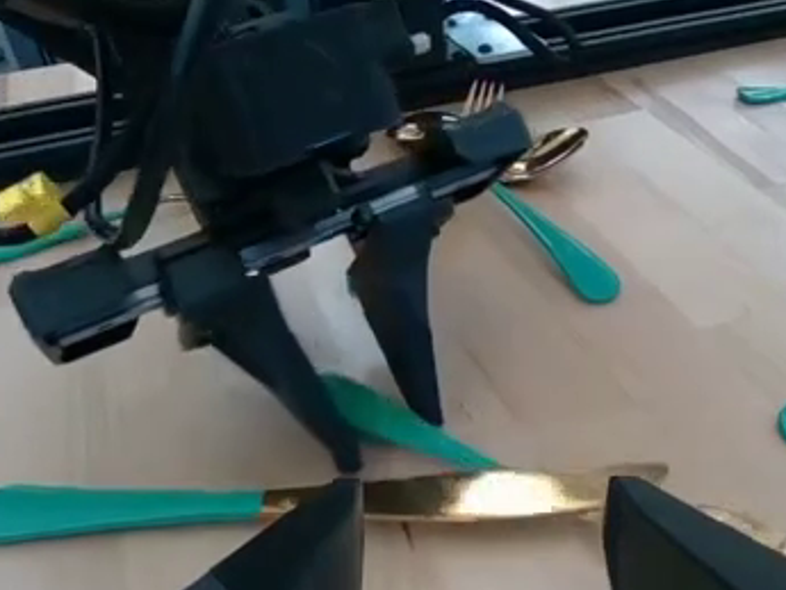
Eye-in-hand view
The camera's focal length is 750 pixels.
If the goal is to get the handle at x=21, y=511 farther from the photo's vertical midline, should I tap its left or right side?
Right.
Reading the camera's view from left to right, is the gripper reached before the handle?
No.
